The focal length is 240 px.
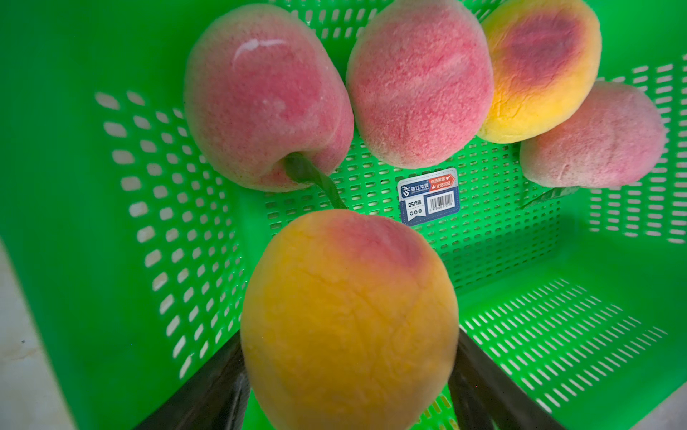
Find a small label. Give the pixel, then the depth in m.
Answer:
(428, 197), 0.182 m

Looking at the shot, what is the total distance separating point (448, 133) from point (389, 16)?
53 mm

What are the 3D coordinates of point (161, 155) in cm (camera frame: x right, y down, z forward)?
(-6.7, -1.8, 8.7)

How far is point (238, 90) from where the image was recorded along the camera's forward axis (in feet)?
0.261

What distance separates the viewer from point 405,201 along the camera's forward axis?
0.177 meters

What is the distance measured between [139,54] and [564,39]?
7.37 inches

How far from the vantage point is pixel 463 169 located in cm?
18.9

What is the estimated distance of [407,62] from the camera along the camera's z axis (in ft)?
0.322

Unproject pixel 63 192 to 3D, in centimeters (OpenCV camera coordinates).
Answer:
(-6.7, -0.3, 5.7)

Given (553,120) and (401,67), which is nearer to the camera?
(401,67)

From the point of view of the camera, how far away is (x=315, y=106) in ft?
0.291

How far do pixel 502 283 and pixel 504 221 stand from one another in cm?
5.6

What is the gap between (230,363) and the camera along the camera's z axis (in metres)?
0.080

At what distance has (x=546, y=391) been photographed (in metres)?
0.154

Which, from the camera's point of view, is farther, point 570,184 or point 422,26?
point 570,184

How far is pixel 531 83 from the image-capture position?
0.430 ft

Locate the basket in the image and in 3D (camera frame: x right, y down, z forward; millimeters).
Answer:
[74,223], at (-66, 4, 59)
